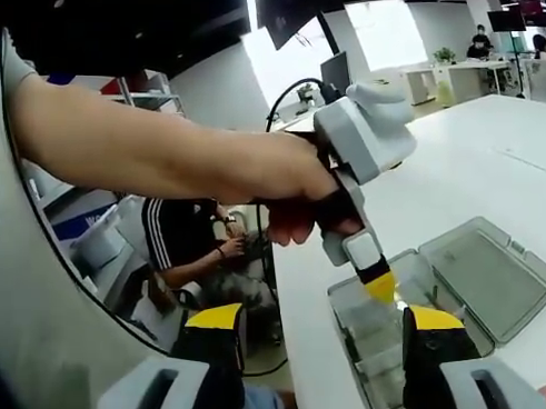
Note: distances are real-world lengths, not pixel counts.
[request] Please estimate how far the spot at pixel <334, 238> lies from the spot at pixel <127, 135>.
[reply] 7.3 in
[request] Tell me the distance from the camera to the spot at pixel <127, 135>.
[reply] 6.1 in
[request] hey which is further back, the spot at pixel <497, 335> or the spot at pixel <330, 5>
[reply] the spot at pixel <330, 5>
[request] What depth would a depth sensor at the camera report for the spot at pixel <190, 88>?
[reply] 151.1 in
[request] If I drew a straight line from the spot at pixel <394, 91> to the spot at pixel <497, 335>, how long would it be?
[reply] 9.4 in
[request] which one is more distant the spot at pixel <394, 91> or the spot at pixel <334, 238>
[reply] the spot at pixel <334, 238>
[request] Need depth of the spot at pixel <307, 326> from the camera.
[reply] 10.9 in
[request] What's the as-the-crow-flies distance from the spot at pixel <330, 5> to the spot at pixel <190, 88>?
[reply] 121.4 in
